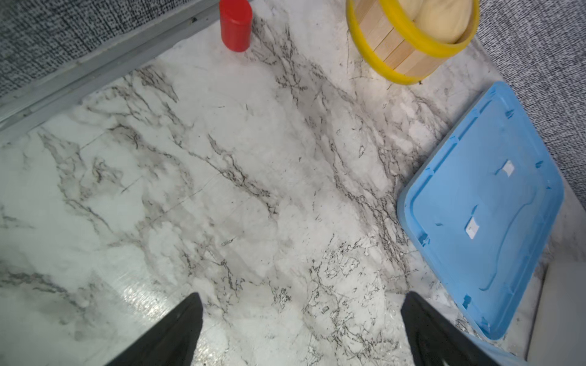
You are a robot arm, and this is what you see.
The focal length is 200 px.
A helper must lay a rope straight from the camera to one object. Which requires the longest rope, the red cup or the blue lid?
The blue lid

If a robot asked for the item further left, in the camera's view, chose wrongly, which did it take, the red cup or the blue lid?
The blue lid

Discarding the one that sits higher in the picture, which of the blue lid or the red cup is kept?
The blue lid

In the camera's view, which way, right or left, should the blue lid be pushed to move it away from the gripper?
Right

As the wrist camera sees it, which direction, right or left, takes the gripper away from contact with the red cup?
Right

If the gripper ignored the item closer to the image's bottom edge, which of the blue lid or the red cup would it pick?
The red cup

